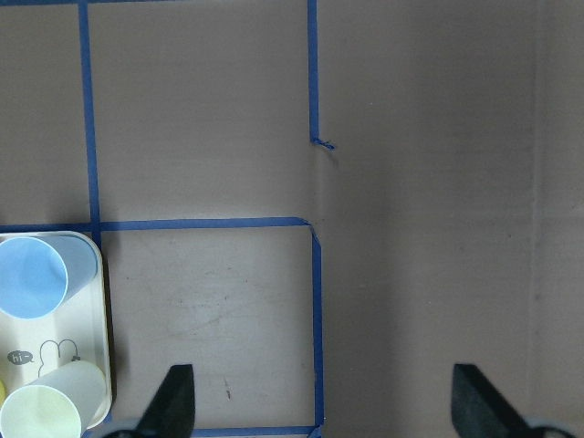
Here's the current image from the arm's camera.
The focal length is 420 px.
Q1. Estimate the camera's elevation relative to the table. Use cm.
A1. The camera is at 46.1 cm.

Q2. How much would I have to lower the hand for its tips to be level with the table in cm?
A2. The drop is 30.6 cm.

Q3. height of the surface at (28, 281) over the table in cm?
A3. It's 3.6 cm up.

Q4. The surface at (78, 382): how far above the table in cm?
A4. It's 5.1 cm up.

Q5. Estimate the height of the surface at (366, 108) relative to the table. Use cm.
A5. It's 0.0 cm up.

